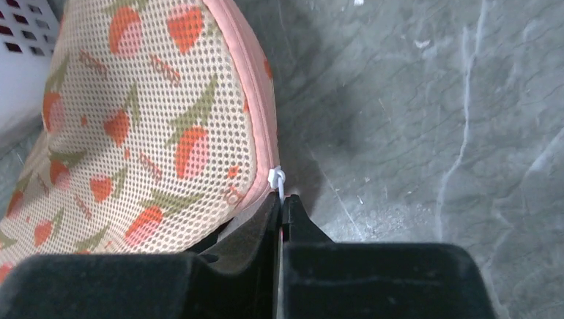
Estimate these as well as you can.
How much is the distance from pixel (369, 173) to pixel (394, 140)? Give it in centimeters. 2.2 cm or so.
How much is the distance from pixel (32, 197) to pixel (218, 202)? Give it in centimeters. 17.8 cm or so.
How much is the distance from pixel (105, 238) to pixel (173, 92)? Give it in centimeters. 11.1 cm or so.
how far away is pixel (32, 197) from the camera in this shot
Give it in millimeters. Roughly 246 mm from the viewpoint.
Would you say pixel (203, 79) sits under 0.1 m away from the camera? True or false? false
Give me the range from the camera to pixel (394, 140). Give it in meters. The camera is 0.155 m from pixel (394, 140).
